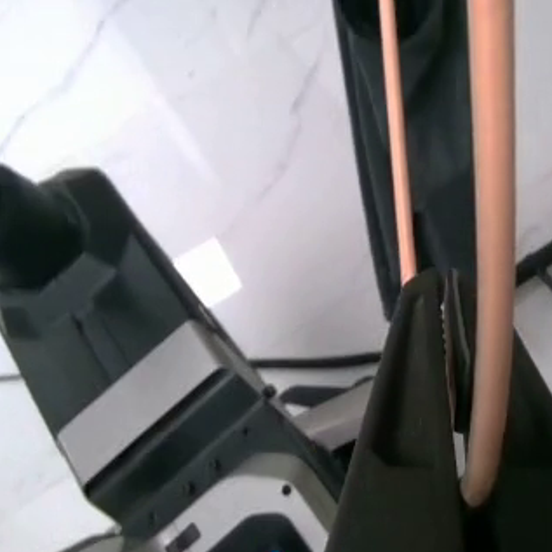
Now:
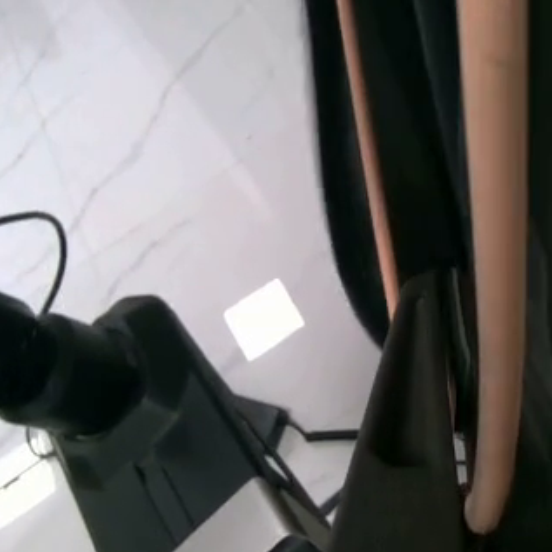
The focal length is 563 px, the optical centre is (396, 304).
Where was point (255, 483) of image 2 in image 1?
[189, 325]
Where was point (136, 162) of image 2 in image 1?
[68, 92]
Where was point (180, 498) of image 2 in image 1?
[117, 344]
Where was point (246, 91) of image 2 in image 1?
[188, 27]
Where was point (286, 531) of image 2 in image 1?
[218, 365]
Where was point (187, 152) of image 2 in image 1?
[123, 84]
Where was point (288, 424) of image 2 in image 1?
hidden
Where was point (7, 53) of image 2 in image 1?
out of view
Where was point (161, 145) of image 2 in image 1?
[95, 75]
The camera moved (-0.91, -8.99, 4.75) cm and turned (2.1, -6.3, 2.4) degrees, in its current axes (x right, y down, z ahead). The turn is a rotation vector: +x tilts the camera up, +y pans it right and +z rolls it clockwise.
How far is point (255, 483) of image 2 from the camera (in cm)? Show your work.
In image 1: (189, 325)
Lens distortion: small
Corrected for the turn = (189, 325) rotated by (-2.1, 6.3, -2.4) degrees = (258, 352)
Shift in y = 352 - 483 = -131 px
Pixels from centre = 352 - 304 = 48 px
Depth = (focal length * move down - pixels from centre * move ahead) / shift = (563 * (-8.99) - 48 * 4.75) / (-131) = (-5061.37 - 228) / (-131) = -5289.37 / (-131) = 40.4 cm
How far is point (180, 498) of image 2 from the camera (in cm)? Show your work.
In image 1: (117, 344)
Lens distortion: small
Corrected for the turn = (117, 344) rotated by (-2.1, 6.3, -2.4) degrees = (192, 372)
Shift in y = 372 - 498 = -126 px
Pixels from centre = 372 - 304 = 68 px
Depth = (focal length * move down - pixels from centre * move ahead) / shift = (563 * (-8.99) - 68 * 4.75) / (-126) = (-5061.37 - 323) / (-126) = -5384.37 / (-126) = 42.7 cm
